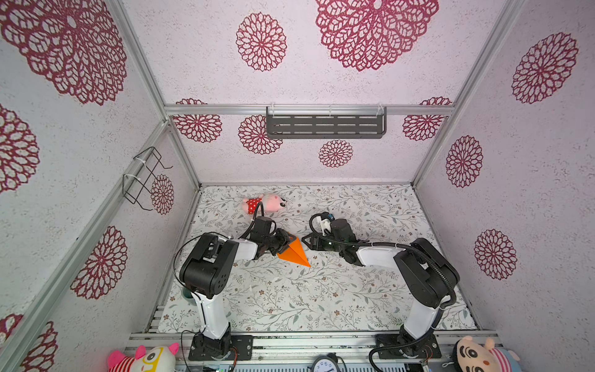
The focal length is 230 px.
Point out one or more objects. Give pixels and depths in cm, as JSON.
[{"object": "pink white plush toy", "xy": [157, 358], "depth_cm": 67.1}]
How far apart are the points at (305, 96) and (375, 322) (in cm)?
88.8
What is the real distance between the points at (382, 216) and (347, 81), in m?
0.612
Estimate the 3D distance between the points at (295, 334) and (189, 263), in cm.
46.9
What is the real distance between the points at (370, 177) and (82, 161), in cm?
117.2
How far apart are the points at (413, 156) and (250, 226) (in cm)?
88.3
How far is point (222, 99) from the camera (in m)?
0.935
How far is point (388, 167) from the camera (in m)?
1.221
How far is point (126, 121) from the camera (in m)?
0.765
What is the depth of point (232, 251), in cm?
54.5
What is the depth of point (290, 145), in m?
1.111
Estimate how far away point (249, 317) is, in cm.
81.9
